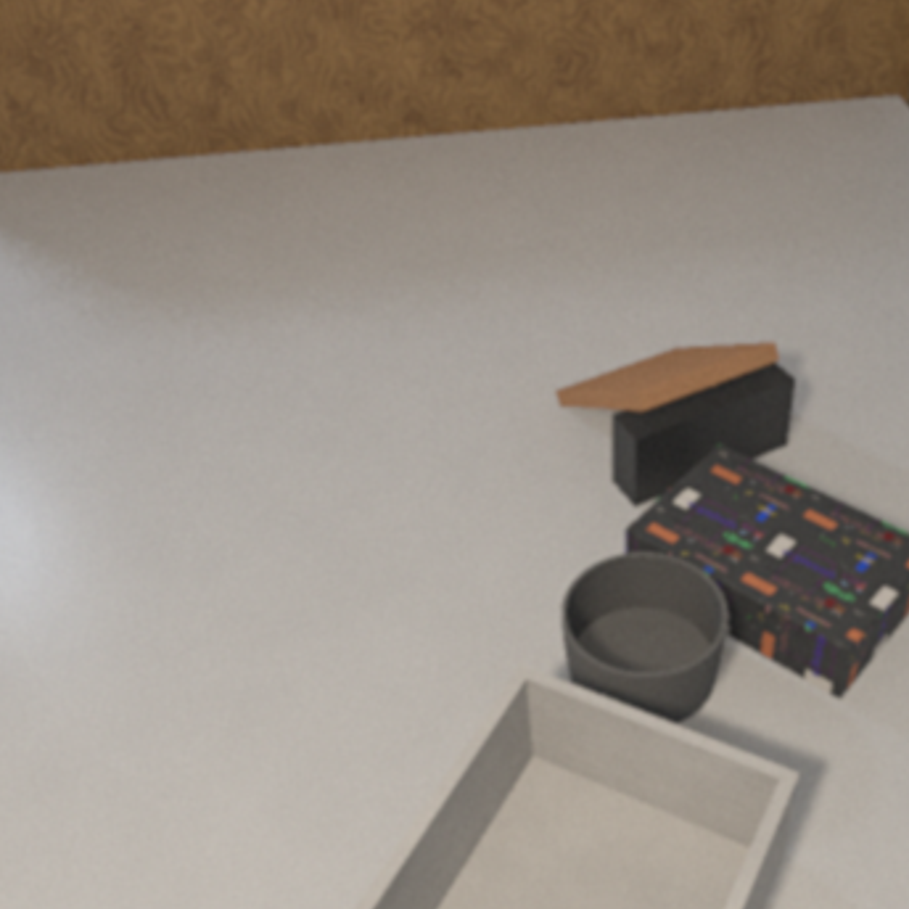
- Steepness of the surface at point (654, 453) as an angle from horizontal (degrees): 90
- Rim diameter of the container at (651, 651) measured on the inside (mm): 89
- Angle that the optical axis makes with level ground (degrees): 40
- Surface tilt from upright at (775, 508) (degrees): 90
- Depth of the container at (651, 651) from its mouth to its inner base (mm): 44
